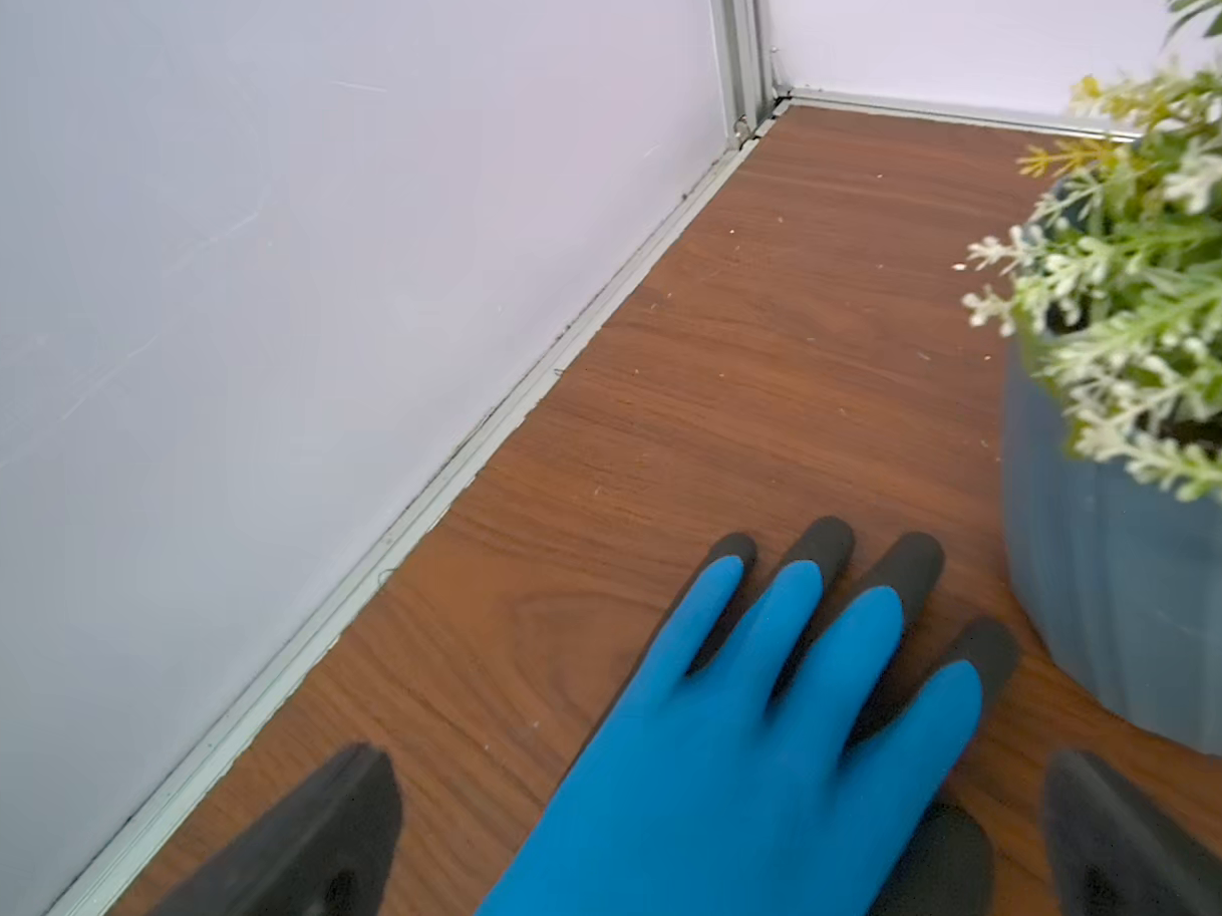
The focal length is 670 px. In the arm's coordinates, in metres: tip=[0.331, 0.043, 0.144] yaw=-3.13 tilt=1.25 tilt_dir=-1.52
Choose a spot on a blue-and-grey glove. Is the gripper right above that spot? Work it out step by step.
Blue-and-grey glove: at (766, 663)
Going straight down, the gripper lands at: (752, 896)
Gap right in the picture: about 0.007 m
Gap up in the picture: about 0.054 m
Picture right, in the arm's axes = (cos(yaw), sin(yaw)) = (cos(-3.13), sin(-3.13)) = (-1.000, -0.012)
Picture up, in the arm's axes = (-sin(yaw), cos(yaw)) = (0.012, -1.000)
Move = gap right * picture right + gap up * picture up = 0.007 * (-1.000, -0.012) + 0.054 * (0.012, -1.000) = (-0.006, -0.054) m
New position = tip + move = (0.331, 0.043) + (-0.006, -0.054) = (0.325, -0.011) m
Distance to move = sqrt((-0.006)^2 + (-0.054)^2) = 0.054 m
Lined up (within 0.02 m)? 0.054 >= 0.02, so no
